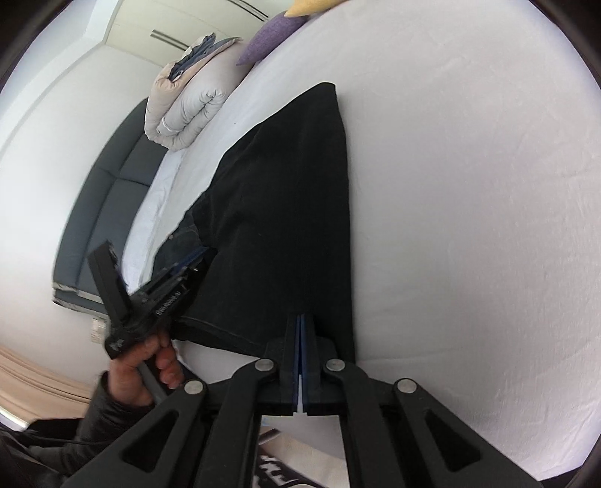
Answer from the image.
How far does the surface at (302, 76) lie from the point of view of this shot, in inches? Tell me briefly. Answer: About 11.3 inches from the camera.
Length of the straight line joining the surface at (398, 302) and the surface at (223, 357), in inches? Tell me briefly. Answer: 6.4 inches
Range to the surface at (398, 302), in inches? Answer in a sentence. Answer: The depth is 3.8 inches.
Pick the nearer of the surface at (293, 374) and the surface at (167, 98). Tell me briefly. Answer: Closer: the surface at (293, 374)
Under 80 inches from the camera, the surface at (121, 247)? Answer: yes
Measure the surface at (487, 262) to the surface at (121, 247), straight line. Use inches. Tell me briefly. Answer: Around 74.3 inches, point to point.
